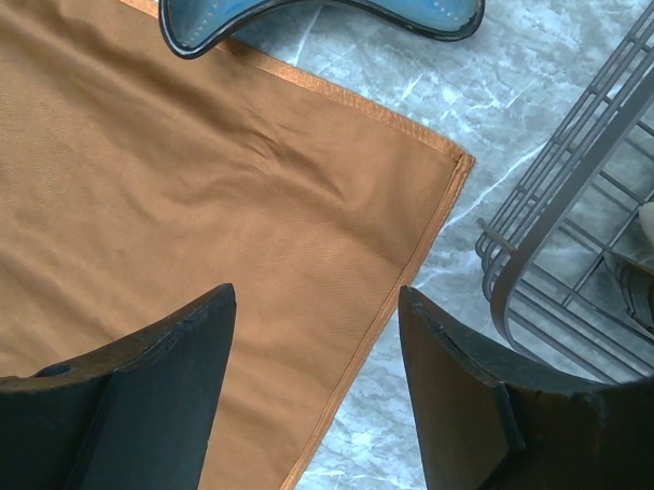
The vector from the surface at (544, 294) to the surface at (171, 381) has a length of 23.1cm.
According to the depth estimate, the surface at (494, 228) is 25.1cm from the camera.
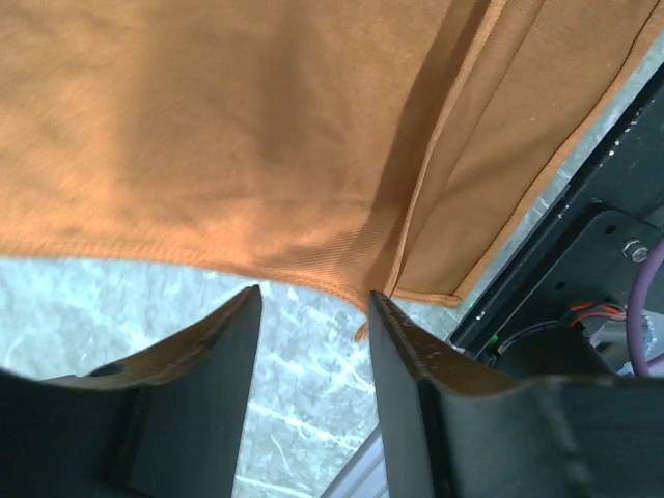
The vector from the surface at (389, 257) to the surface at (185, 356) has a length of 14.6cm.
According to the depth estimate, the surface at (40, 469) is 4.2cm from the camera.
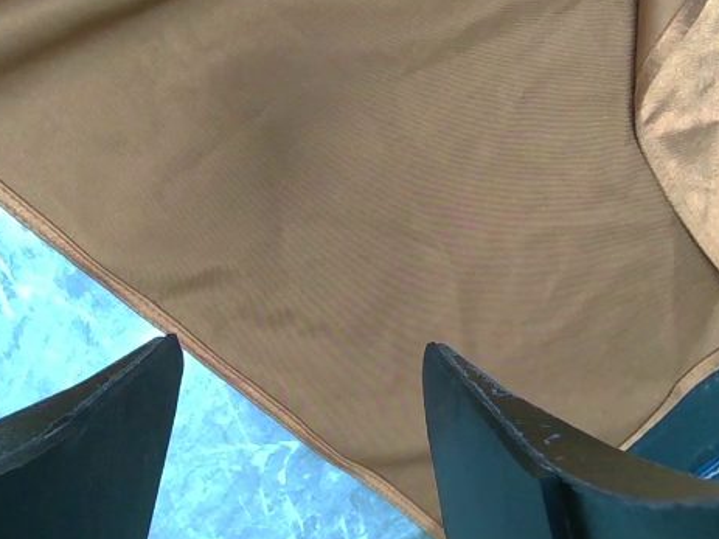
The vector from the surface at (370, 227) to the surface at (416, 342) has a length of 6.3cm.
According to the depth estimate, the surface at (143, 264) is 25.0cm from the camera.
